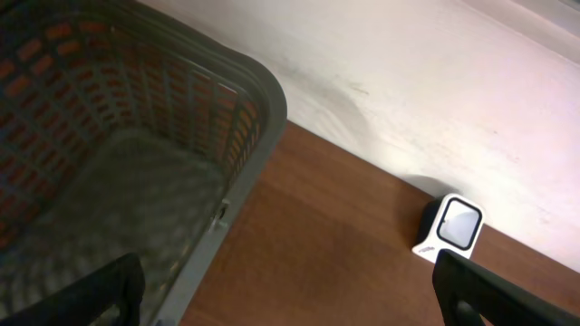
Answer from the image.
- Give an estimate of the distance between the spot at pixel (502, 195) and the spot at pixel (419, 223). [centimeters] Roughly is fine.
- Around 16 centimeters.
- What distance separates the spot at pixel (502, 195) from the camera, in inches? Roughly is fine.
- That's 22 inches.
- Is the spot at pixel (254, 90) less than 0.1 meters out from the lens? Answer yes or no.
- No
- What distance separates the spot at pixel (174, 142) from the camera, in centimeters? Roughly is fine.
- 53 centimeters from the camera.
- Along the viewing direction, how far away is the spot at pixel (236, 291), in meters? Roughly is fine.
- I'd estimate 0.49 meters.
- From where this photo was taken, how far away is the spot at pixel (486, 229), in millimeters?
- It's roughly 652 millimeters from the lens.
